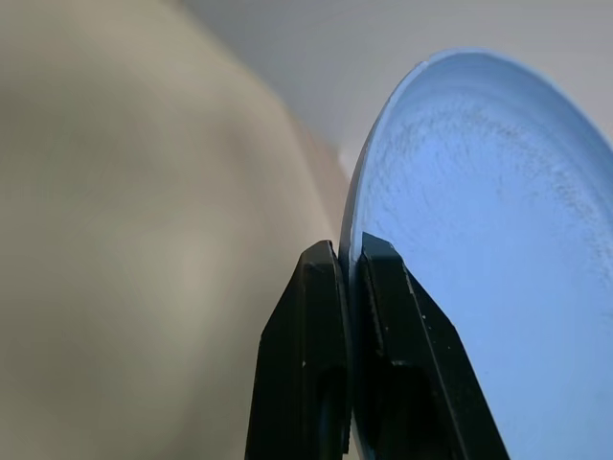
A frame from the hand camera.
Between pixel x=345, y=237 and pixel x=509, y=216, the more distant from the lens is pixel x=509, y=216.
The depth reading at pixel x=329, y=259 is 77 millimetres.
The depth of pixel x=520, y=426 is 128 millimetres.
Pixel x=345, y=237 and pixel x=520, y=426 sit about 101 millimetres from each other.
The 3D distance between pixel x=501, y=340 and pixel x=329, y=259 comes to 96 millimetres.
